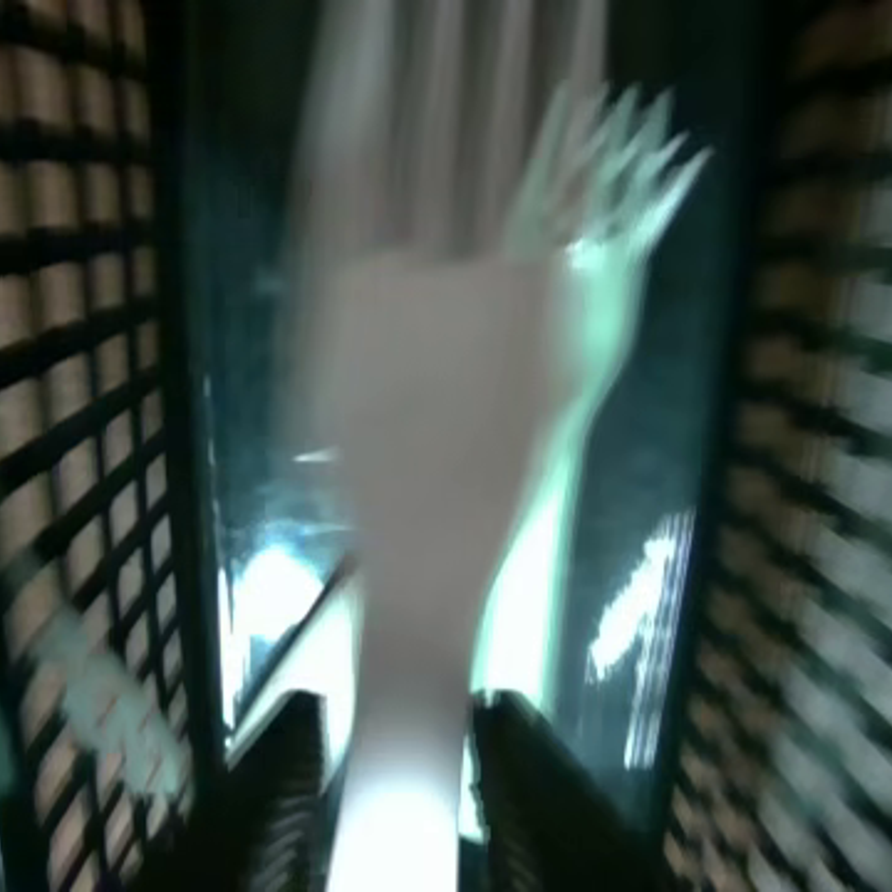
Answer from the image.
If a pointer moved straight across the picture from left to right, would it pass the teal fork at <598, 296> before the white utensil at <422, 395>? no
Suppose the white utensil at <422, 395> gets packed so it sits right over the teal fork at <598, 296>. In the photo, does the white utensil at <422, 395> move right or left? right
